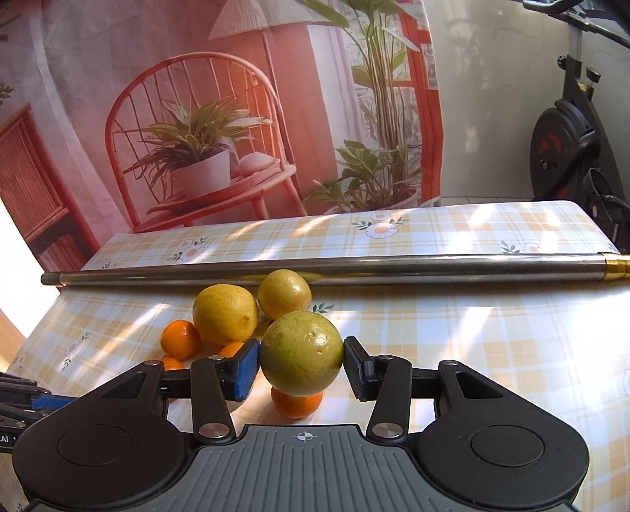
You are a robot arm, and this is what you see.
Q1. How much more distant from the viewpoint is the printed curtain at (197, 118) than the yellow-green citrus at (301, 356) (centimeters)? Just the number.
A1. 42.8

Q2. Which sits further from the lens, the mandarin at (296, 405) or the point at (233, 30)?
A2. point at (233, 30)

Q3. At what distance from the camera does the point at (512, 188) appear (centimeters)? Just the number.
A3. 109.8

